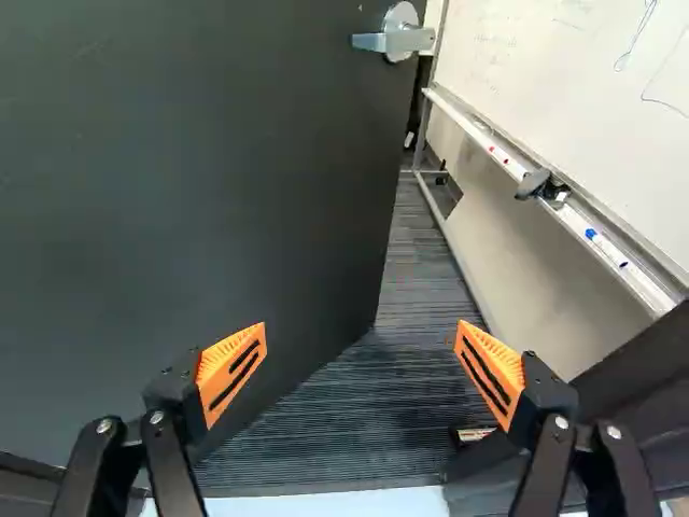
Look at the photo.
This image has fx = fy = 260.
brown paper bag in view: No.
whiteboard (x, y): <588, 102>
